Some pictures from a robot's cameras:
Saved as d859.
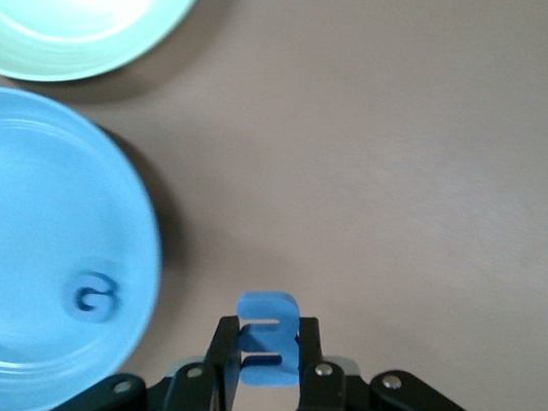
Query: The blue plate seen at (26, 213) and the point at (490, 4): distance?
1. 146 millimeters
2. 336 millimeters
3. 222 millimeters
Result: 2. 336 millimeters
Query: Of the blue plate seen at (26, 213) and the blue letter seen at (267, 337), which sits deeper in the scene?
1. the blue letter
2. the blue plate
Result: 2. the blue plate
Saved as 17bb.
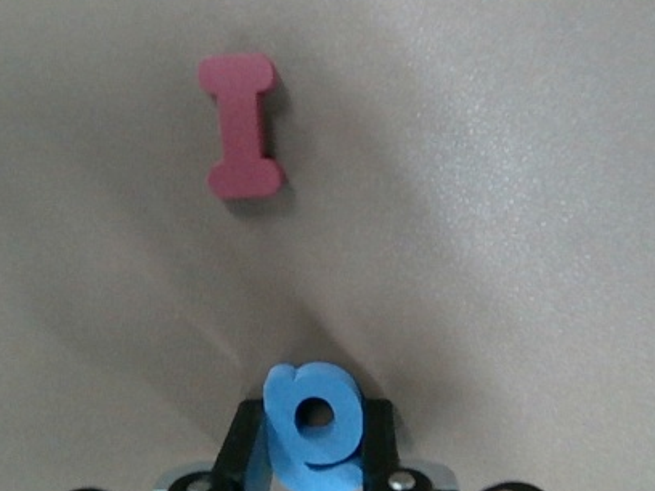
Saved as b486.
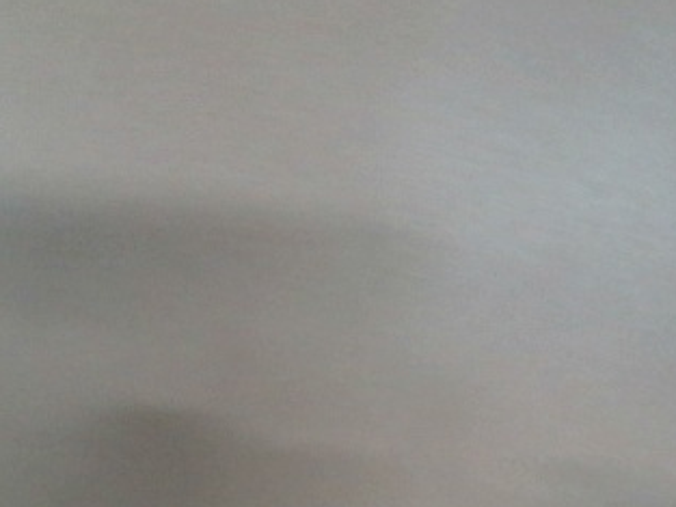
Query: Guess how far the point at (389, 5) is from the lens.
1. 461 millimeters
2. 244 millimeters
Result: 2. 244 millimeters
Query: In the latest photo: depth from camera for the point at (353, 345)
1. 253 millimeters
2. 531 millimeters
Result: 1. 253 millimeters
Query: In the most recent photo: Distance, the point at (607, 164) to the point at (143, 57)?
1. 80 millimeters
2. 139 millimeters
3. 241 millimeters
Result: 2. 139 millimeters
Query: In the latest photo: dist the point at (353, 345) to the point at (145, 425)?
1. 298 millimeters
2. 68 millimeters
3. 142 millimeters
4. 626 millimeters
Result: 2. 68 millimeters
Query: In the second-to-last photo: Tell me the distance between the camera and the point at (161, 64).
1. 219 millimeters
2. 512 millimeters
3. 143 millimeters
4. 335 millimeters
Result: 3. 143 millimeters
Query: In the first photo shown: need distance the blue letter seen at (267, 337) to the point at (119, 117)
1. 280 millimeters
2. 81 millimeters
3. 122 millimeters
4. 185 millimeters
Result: 4. 185 millimeters
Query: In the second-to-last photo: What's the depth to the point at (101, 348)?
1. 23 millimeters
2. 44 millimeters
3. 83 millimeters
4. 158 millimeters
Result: 4. 158 millimeters
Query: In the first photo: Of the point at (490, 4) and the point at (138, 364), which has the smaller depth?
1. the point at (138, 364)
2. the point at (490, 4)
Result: 2. the point at (490, 4)
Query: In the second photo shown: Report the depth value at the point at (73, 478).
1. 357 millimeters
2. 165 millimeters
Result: 2. 165 millimeters
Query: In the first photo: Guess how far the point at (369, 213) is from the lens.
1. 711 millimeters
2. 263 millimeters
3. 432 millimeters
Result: 2. 263 millimeters
